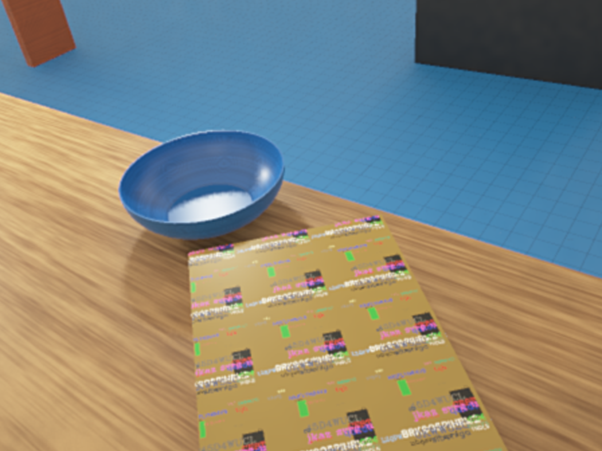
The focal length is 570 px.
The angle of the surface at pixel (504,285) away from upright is 90°.
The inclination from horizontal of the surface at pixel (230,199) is 0°.
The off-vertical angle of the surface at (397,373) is 90°.
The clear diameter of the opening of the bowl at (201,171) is 0.148 m.
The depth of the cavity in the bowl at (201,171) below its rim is 0.042 m.
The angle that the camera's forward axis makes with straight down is 52°.
